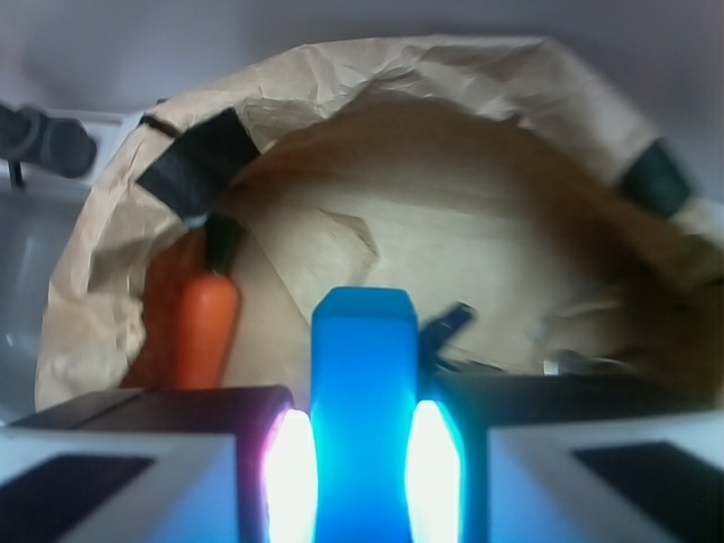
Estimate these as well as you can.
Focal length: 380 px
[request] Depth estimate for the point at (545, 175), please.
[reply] In camera coordinates, the point at (545, 175) has a depth of 20.8 centimeters.
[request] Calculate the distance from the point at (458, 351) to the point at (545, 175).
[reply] Taking depth into account, the point at (458, 351) and the point at (545, 175) are 10.9 centimeters apart.
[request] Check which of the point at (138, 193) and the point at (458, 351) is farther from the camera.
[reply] Between the point at (138, 193) and the point at (458, 351), the object deeper in the scene is the point at (458, 351).
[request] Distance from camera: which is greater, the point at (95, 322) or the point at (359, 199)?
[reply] Of the point at (95, 322) and the point at (359, 199), the camera is farther from the point at (359, 199).
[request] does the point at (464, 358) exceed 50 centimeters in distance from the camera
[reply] no
